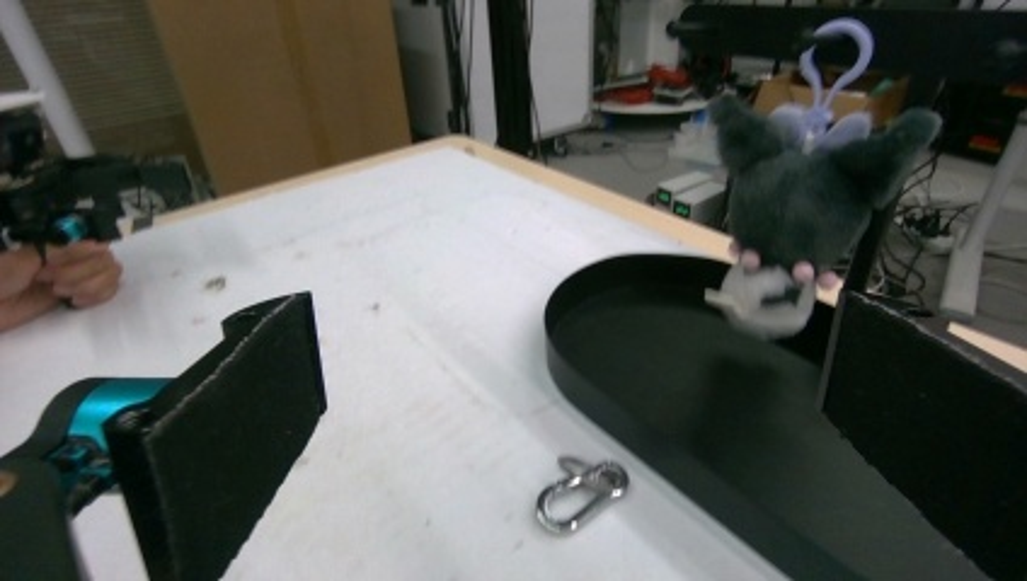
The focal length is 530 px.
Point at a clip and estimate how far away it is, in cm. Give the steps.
Pixel: (601, 478)
Endpoints: (539, 516), (611, 462)
Size in pixels = sqrt((611 - 539)^2 + (516 - 462)^2) = 90 px
Real size ≈ 4.4 cm
Depth = focal length * real size / size in pixels = 530 * 4.4 / 90 = 25.9 cm
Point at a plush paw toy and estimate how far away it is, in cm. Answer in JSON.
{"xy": [810, 185], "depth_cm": 25.0}
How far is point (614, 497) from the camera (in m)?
0.248
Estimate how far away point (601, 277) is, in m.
0.382
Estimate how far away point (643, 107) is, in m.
2.752
